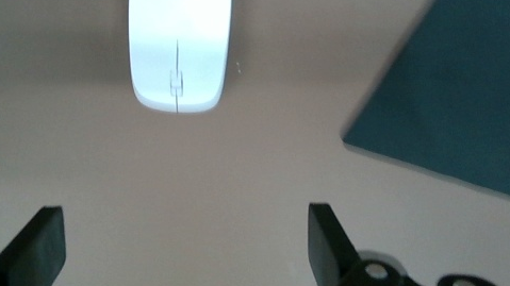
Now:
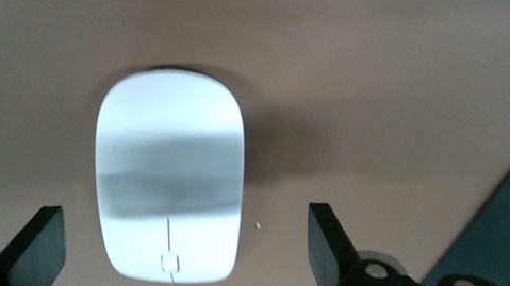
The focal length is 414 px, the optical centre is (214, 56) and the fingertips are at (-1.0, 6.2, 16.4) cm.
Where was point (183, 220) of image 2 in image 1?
[188, 42]
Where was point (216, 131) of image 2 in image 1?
out of view
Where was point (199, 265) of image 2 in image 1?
[197, 82]
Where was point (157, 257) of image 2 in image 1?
[167, 72]
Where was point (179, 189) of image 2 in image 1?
[186, 23]
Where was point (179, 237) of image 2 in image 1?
[184, 56]
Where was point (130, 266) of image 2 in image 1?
[148, 81]
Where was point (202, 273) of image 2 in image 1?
[199, 94]
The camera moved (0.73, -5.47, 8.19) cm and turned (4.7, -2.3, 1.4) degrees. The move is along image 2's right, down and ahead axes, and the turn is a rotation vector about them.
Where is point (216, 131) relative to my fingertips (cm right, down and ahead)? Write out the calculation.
Same point in image 1: out of view, so can't triangulate
Estimated depth ≈ 16.6 cm
Right of the camera = (x − centre x) × depth ÷ focal length = (216 − 214) × 16.6 ÷ 414 = 0.1 cm
Down from the camera = (y − centre y) × depth ÷ focal length = (131 − 56) × 16.6 ÷ 414 = 3.0 cm
From the fingertips = (right, down, depth) − fingertips = (0.1, 3.0, 16.6) − (-1.0, 6.2, 16.4) = (1.1, -3.2, 0.2) cm
Between the fingers? no
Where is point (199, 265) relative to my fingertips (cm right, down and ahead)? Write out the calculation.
Same point in image 1: (197, 82)
Lens distortion: small
With the camera's turn undone = (197, 82) rotated by (-4.7, 2.3, -1.4) degrees = (215, 117)
Disparity in y = 117 − 265 = -148 px
Pixels from centre = 117 − 56 = 61 px
Depth = (focal length × move down − pixels from centre × move ahead) ÷ disparity = (414 × (-5.47) − 61 × 8.19) ÷ (-148) = (-2264.58 − 499.59) ÷ (-148) = -2764.17 ÷ (-148) = 18.7 cm
Right of the camera = (x − centre x) × depth ÷ focal length = (199 − 214) × 18.7 ÷ 414 = -0.7 cm
Down from the camera = (y − centre y) × depth ÷ focal length = (265 − 56) × 18.7 ÷ 414 = 9.4 cm
From the fingertips = (right, down, depth) − fingertips = (-0.7, 9.4, 18.7) − (-1.0, 6.2, 16.4) = (0.3, 3.2, 2.3) cm
Between the fingers? no
